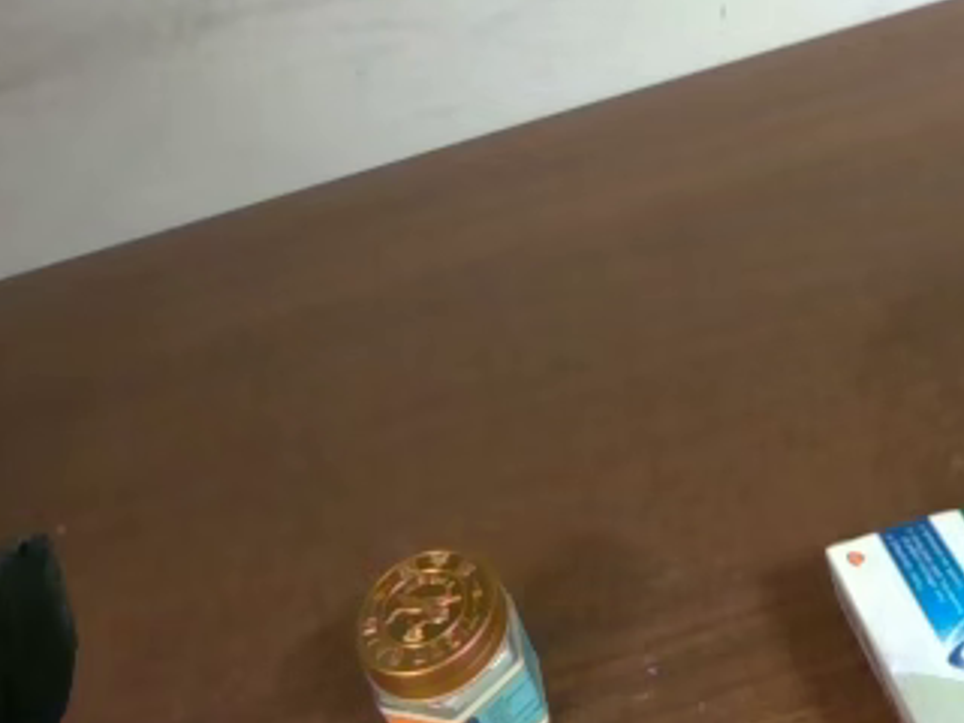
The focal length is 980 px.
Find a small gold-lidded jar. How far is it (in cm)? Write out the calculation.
Pixel: (450, 667)
Edge pixels: (378, 696), (525, 634)
Apparent span = √((525 - 378)² + (696 - 634)²) = 160 px
True span ≈ 3.9 cm
Distance from the camera = focal length × true span / apparent span = 980 × 3.9 / 160 = 23.9 cm
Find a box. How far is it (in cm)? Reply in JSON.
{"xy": [926, 576], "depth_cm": 24.6}
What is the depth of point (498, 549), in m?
0.328
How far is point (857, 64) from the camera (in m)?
0.572
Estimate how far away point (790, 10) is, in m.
0.613
